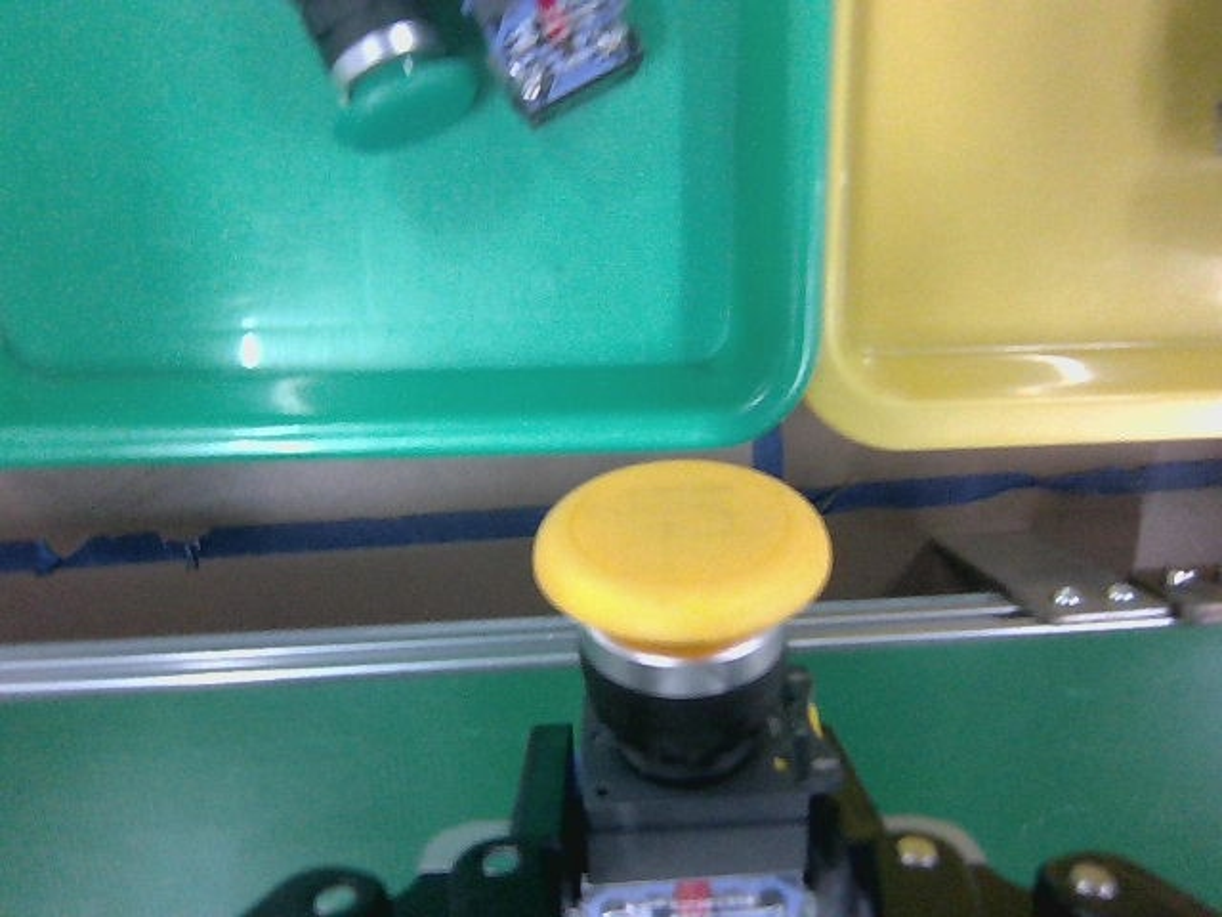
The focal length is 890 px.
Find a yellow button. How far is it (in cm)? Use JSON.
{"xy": [680, 558], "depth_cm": 12.1}
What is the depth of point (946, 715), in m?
0.226
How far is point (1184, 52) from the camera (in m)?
0.255
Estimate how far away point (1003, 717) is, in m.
0.227
